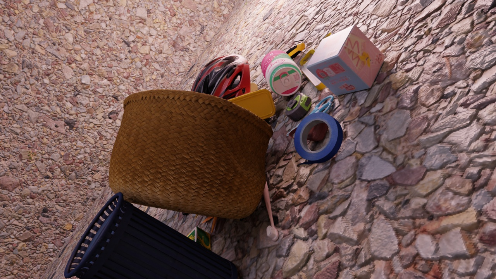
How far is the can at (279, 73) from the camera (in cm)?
94.1
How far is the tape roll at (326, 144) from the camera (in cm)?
63.8
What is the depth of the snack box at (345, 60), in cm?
67.9
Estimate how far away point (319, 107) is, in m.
0.750
